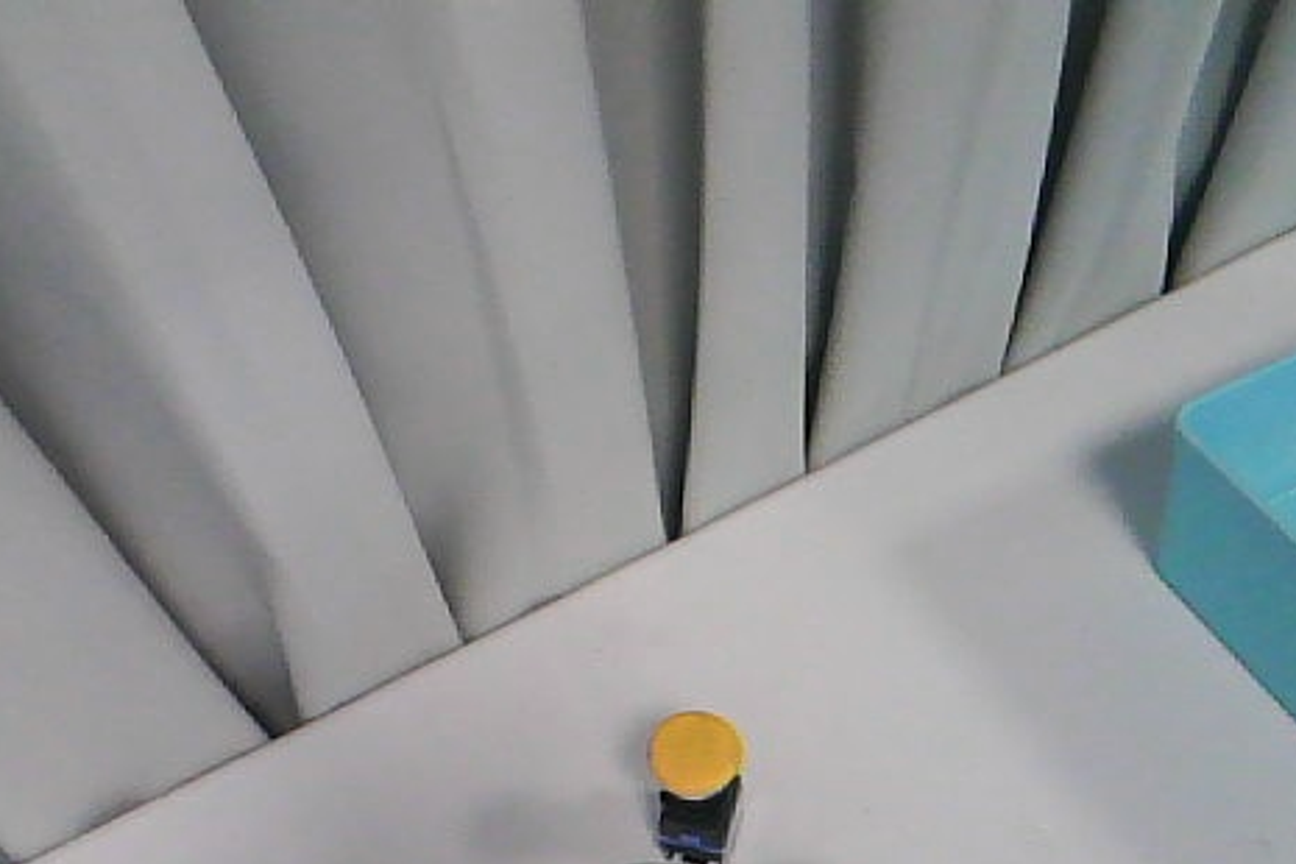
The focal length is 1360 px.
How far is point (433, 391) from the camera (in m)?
0.55
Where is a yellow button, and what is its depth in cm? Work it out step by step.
Location: (698, 751)
Edge pixels: (650, 755), (742, 755)
Apparent span = 742 - 650 = 92 px
True span: about 3.7 cm
Depth = focal length * true span / apparent span = 1360 * 3.7 / 92 = 54.7 cm
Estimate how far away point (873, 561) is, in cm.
68.2
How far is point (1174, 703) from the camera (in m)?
0.62
